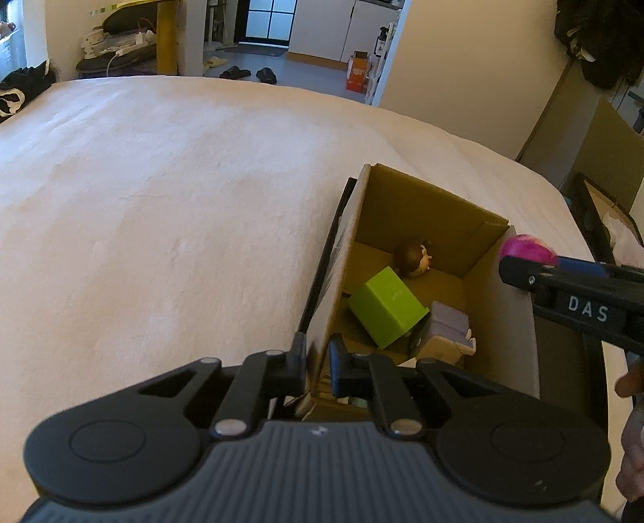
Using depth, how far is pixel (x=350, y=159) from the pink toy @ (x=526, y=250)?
around 319 mm
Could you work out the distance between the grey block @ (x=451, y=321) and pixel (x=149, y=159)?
around 411 mm
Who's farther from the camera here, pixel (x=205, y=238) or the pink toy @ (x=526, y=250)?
pixel (x=205, y=238)
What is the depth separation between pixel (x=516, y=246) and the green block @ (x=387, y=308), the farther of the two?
around 41 mm
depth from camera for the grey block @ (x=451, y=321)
around 213 mm
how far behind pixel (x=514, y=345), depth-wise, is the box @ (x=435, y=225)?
around 76 mm
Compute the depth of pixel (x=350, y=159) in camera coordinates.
around 425 mm
